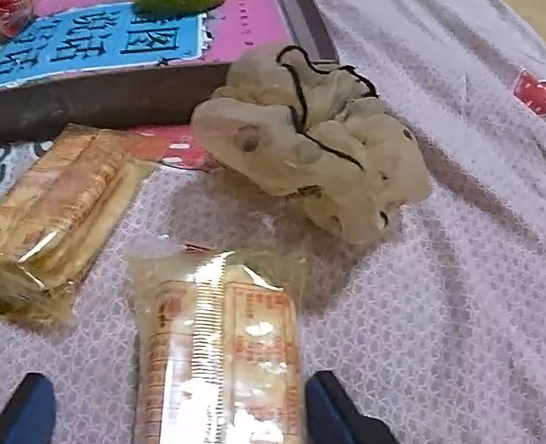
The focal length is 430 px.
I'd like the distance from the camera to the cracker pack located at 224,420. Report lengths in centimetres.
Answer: 8.8
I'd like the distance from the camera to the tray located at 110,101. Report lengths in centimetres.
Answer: 19.8
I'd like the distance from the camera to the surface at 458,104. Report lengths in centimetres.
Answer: 23.3
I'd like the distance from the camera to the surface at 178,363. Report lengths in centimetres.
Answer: 9.5
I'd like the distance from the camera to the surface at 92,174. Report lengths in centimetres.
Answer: 14.6
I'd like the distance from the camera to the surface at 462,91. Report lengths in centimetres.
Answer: 24.3
